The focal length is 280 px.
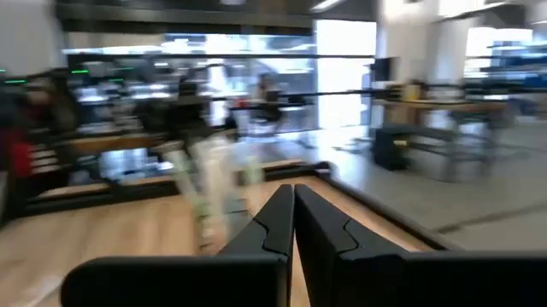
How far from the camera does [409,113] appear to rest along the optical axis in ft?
11.75

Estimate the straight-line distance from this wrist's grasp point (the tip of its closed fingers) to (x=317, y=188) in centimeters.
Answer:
60.7

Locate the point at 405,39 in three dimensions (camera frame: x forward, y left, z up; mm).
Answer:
(4624, -2230, 1861)

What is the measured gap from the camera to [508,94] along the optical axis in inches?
140.58

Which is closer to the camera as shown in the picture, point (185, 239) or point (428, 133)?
point (185, 239)

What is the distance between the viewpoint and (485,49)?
3.60m

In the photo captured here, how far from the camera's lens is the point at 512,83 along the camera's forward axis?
141.36 inches

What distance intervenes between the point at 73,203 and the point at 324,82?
4.71 m

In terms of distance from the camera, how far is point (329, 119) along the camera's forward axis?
5.14 metres

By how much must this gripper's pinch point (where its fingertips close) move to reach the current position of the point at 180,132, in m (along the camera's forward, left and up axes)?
(0.427, 0.186, 0.054)

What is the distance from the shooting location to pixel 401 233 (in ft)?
1.61

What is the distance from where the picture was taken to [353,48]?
16.327ft

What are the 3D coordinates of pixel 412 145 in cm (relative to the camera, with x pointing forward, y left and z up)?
(331.0, -167.3, 6.6)

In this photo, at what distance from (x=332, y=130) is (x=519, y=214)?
3216 millimetres

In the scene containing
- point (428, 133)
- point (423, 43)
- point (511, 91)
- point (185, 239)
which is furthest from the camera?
point (423, 43)

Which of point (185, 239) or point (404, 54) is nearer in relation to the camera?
point (185, 239)

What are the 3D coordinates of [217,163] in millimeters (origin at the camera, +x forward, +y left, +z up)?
(316, 62, -14)

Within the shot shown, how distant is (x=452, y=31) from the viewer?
3640mm

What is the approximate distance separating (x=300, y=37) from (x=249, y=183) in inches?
186.67

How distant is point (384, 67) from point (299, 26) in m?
1.59

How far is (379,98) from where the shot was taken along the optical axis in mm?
3867

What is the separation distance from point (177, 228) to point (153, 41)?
154.80 inches

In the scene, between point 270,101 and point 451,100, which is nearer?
point 451,100

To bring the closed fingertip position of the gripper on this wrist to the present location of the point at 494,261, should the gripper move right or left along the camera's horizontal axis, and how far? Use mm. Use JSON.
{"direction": "right", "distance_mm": 18}

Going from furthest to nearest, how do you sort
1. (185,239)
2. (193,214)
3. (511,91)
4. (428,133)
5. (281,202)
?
(511,91) > (428,133) > (193,214) > (185,239) > (281,202)

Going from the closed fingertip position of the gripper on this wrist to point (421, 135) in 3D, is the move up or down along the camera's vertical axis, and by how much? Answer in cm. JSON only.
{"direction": "up", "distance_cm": 19.5}

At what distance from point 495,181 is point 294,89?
305.0cm
